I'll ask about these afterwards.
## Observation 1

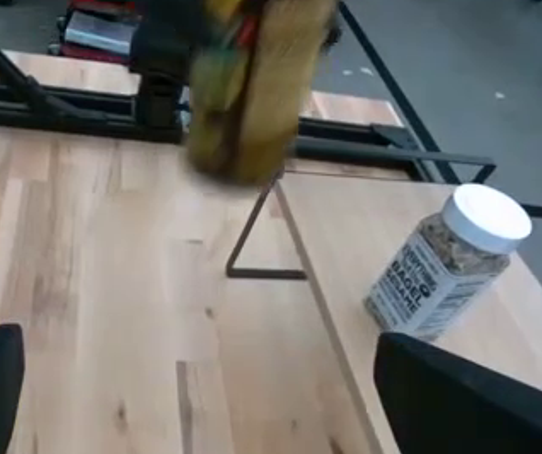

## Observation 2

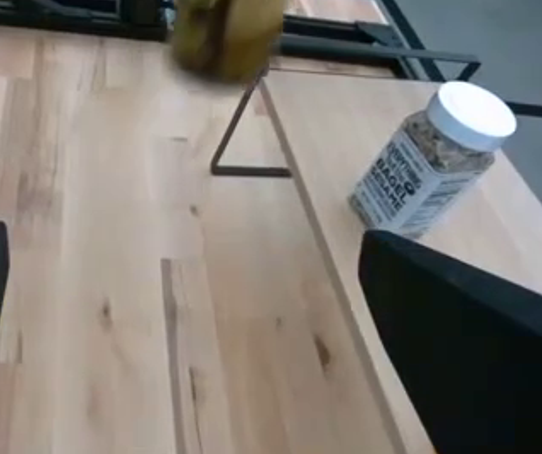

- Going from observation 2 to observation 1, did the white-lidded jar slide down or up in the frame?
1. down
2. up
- 1.
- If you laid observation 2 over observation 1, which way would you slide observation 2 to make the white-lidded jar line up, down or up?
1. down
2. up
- 1.
